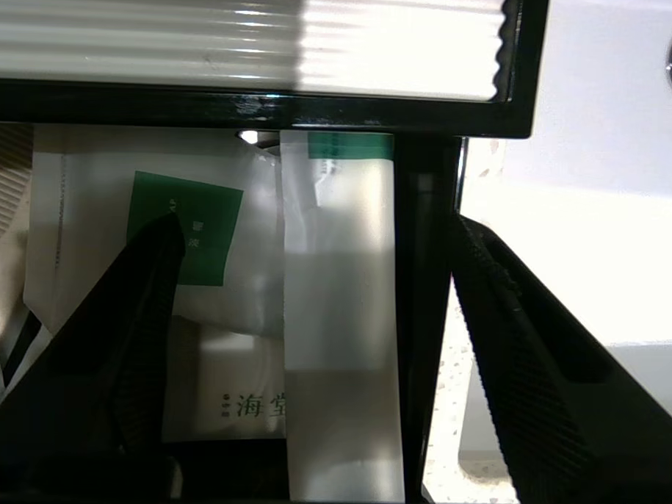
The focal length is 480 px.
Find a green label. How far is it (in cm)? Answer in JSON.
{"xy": [329, 145], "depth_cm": 10.9}
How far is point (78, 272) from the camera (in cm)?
12.8
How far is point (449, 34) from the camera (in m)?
0.100
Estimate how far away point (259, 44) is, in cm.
9.4
